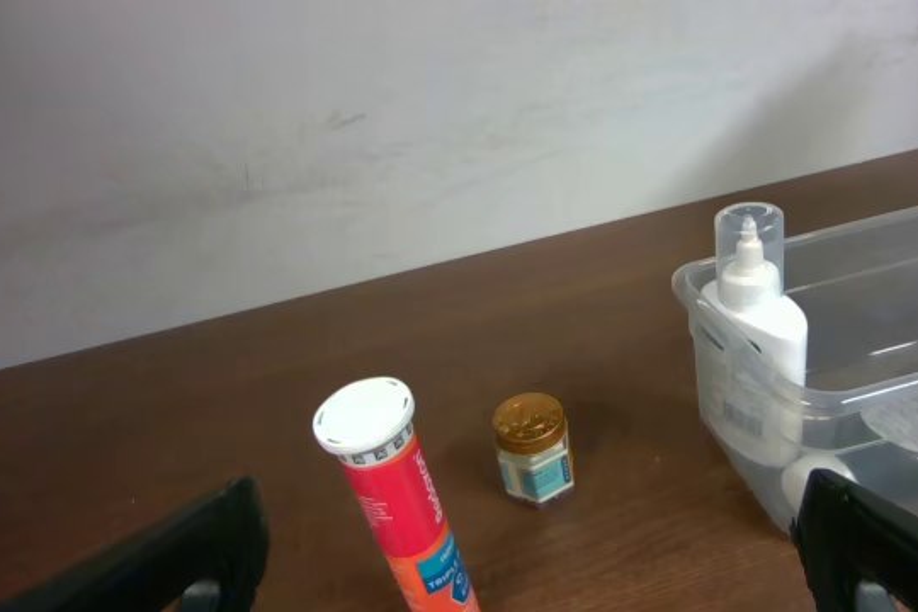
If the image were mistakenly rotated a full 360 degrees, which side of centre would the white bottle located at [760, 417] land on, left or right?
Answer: right
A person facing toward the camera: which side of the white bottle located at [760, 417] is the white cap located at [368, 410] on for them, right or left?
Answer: right
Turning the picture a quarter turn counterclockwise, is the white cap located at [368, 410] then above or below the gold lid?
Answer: below
